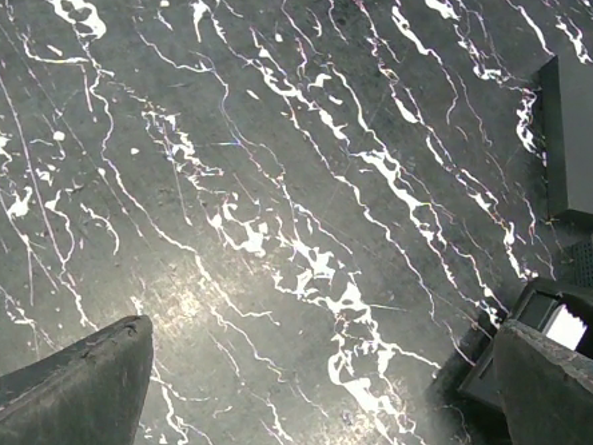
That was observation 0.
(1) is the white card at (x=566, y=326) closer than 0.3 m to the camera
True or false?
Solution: false
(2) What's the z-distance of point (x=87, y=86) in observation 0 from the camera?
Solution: 0.416 m
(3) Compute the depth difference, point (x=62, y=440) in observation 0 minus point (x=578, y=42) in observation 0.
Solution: -0.499 m
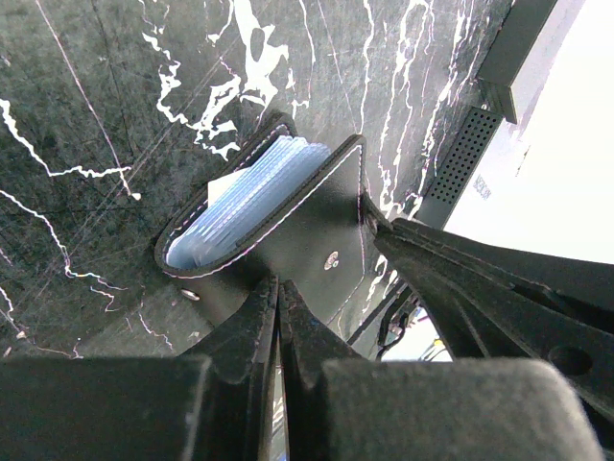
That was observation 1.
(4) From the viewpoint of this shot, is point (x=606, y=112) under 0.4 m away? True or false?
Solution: false
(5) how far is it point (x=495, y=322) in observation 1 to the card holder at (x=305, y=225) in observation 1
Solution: 0.066 m
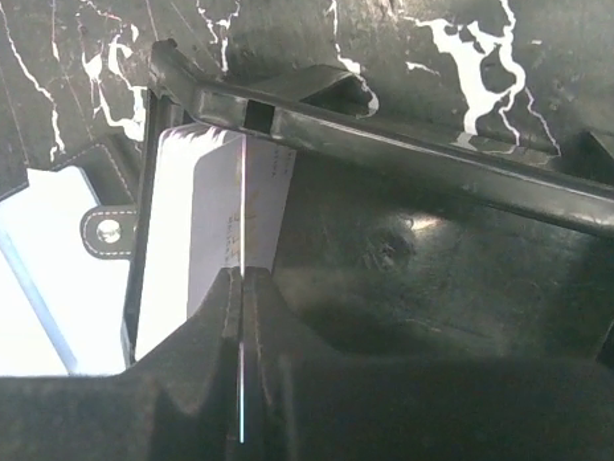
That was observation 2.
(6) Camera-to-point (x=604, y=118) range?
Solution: 0.185 m
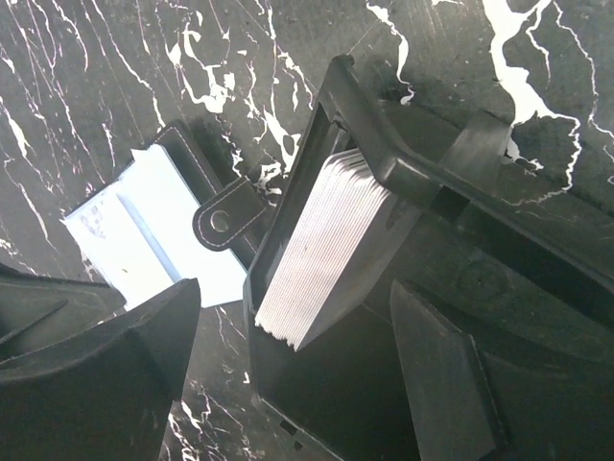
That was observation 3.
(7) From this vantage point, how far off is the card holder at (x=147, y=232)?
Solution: 0.250 m
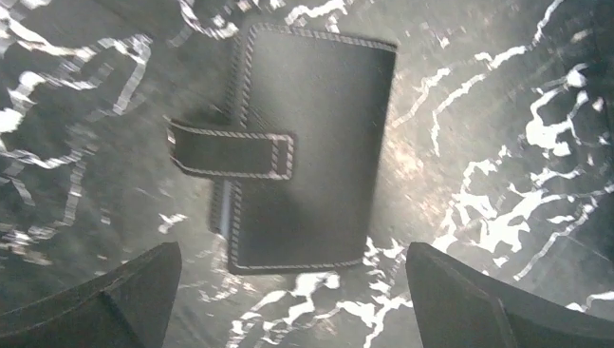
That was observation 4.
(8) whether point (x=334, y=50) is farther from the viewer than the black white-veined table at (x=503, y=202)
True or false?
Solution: false
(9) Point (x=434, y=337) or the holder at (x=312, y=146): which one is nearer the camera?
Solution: point (x=434, y=337)
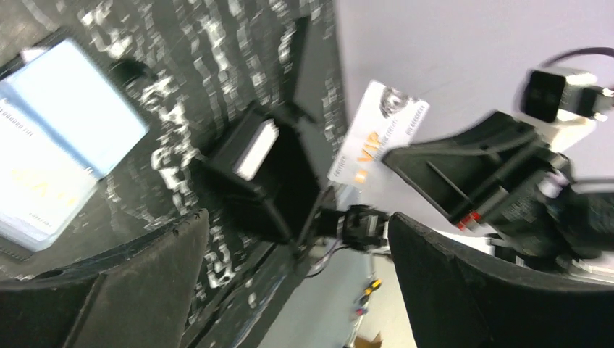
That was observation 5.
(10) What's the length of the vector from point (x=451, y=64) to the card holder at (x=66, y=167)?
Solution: 0.682 m
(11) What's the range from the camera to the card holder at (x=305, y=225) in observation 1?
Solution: 0.141 m
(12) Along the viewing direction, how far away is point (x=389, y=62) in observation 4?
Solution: 0.187 m
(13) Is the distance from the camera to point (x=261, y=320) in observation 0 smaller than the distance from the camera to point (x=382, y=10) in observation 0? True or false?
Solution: true
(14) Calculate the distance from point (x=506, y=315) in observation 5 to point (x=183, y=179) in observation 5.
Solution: 0.345 m
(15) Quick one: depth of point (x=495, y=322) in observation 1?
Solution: 0.129 m
